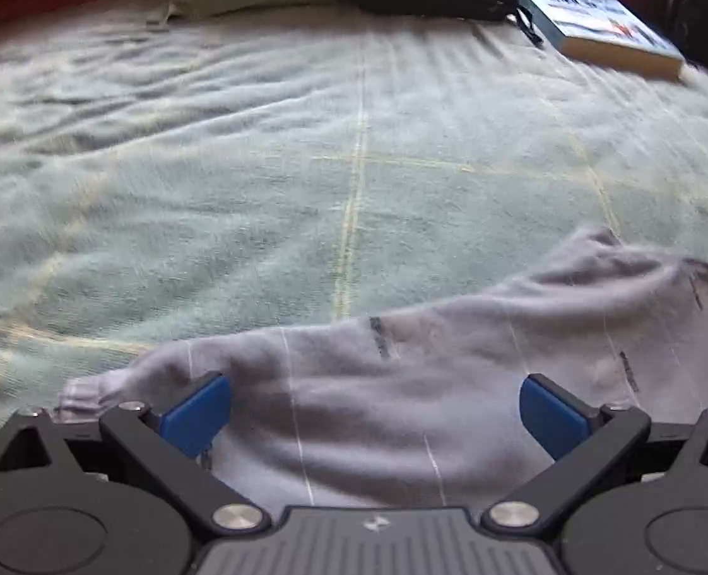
camera-nearest of pixel x=611, y=387 and pixel x=14, y=192 ... pixel x=611, y=387
measured depth of pixel x=606, y=431 ... 84 millimetres
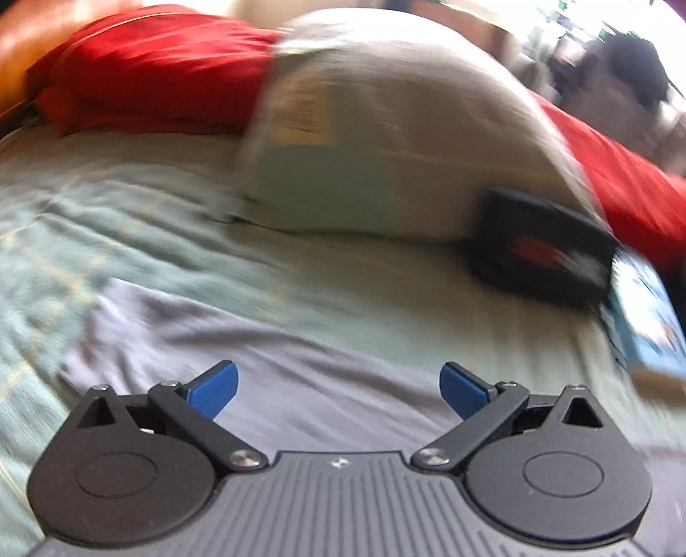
camera-nearest of pixel x=113, y=403 and pixel x=253, y=338 ... pixel x=113, y=403
measured depth of pixel x=287, y=325 ... 212 millimetres
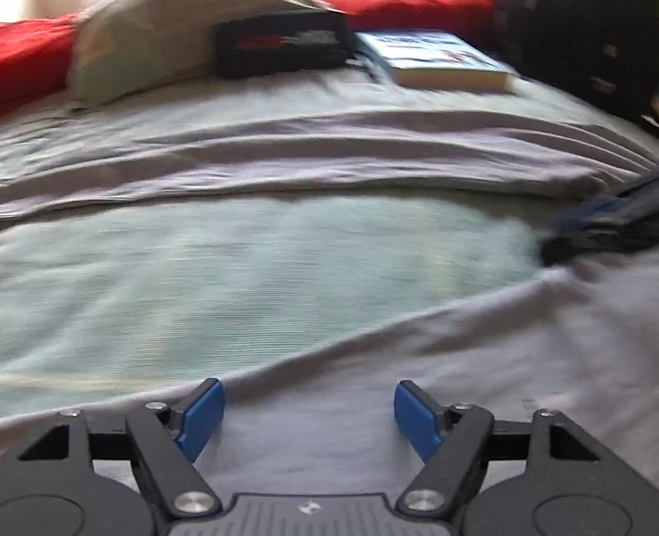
camera-nearest of pixel x=602, y=186 and pixel x=350, y=75 ... pixel x=602, y=186
measured depth of pixel x=502, y=184 ... 278 millimetres
